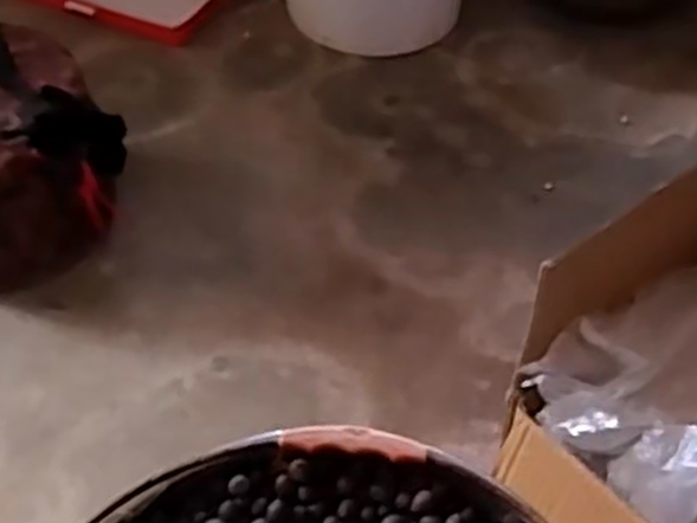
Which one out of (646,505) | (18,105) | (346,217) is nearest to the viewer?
(646,505)

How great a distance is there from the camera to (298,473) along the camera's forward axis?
0.571m

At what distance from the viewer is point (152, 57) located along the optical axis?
1.282m

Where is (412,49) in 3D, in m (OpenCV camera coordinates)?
(0.093, -0.301, 1.300)

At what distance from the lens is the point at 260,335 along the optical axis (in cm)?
100.7

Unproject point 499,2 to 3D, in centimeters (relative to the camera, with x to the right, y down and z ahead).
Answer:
(22.9, -38.7, 136.4)

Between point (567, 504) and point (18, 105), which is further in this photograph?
point (18, 105)

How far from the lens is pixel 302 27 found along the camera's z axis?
4.285ft

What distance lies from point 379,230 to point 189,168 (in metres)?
0.252

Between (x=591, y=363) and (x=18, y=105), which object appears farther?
(x=18, y=105)

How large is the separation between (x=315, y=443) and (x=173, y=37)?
2.921 ft

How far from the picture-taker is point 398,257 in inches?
42.00

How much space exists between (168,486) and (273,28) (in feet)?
2.972

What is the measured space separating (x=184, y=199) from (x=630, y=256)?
628 mm

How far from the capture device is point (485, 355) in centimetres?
97.4

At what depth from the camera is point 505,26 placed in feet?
4.372

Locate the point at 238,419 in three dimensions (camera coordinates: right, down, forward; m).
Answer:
(-0.111, 0.162, 0.936)

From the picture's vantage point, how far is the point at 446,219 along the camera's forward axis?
1.113 metres

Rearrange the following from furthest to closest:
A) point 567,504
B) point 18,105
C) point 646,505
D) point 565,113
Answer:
point 565,113 > point 18,105 > point 567,504 > point 646,505

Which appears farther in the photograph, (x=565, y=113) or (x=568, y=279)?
(x=565, y=113)

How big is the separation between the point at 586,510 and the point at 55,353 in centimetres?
58.7

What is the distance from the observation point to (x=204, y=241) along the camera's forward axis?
109.0 cm

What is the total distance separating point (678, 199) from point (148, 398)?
564mm
